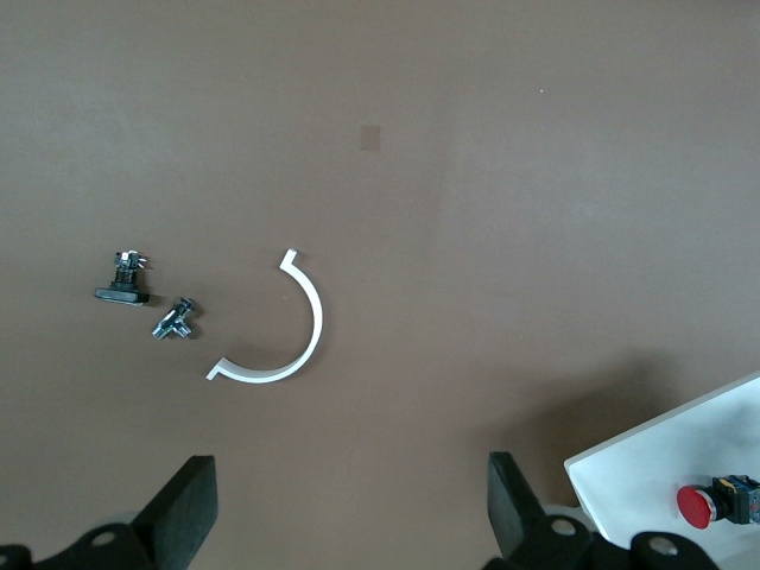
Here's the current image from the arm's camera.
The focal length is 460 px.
How far should the jaws open to grab the red-capped button at pixel (x=692, y=501)? A rough figure will do.
29 millimetres
How far back from the lens is the red-capped button at pixel (x=692, y=501)? A rough figure will do.
459 millimetres
